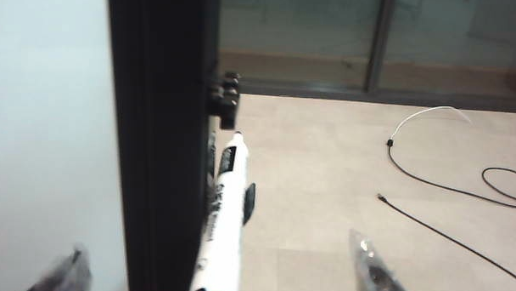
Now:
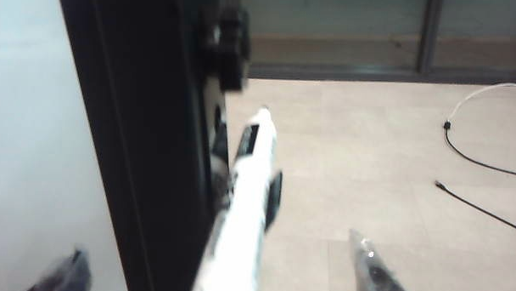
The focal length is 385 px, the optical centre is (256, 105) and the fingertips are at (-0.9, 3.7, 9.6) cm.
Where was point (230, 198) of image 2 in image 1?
[219, 201]
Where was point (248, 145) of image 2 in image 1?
[229, 163]
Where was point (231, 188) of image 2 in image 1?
[218, 195]
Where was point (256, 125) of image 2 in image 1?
[234, 147]
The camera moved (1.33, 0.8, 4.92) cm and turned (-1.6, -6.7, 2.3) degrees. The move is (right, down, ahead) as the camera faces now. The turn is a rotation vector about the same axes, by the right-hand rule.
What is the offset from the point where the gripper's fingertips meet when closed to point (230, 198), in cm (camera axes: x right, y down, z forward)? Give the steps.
In image 1: (219, 201)
Lens distortion: small
With the camera's turn undone = (219, 201) rotated by (1.6, 6.7, -2.3) degrees = (268, 190)
Disparity in x = 268 - 230 = 38 px
Pixels from centre = 268 - 256 = 12 px
Depth = (focal length · move right - pixels from centre · move ahead) / disparity = (385 · 1.33 - 12 · 4.92) / 38 = (512.05 - 59.04) / 38 = 453.01 / 38 = 11.9 cm
Right of the camera = (x - centre x) · depth / focal length = (230 - 256) · 11.9 / 385 = -0.8 cm
Down from the camera = (y - centre y) · depth / focal length = (198 - 105) · 11.9 / 385 = 2.9 cm
Offset = (right, down, depth) - fingertips = (-0.8, 2.9, 11.9) - (-0.9, 3.7, 9.6) = (0.1, -0.8, 2.3) cm
Between the fingers? no
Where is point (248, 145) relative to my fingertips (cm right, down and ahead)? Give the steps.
In image 1: (229, 163)
Lens distortion: small
With the camera's turn undone = (229, 163) rotated by (1.6, 6.7, -2.3) degrees = (276, 152)
Disparity in x = 276 - 248 = 28 px
Pixels from centre = 276 - 256 = 20 px
Depth = (focal length · move right - pixels from centre · move ahead) / disparity = (385 · 1.33 - 20 · 4.92) / 28 = (512.05 - 98.4) / 28 = 413.65 / 28 = 14.8 cm
Right of the camera = (x - centre x) · depth / focal length = (248 - 256) · 14.8 / 385 = -0.3 cm
Down from the camera = (y - centre y) · depth / focal length = (145 - 105) · 14.8 / 385 = 1.5 cm
Offset = (right, down, depth) - fingertips = (-0.3, 1.5, 14.8) - (-0.9, 3.7, 9.6) = (0.6, -2.2, 5.2) cm
Between the fingers? no
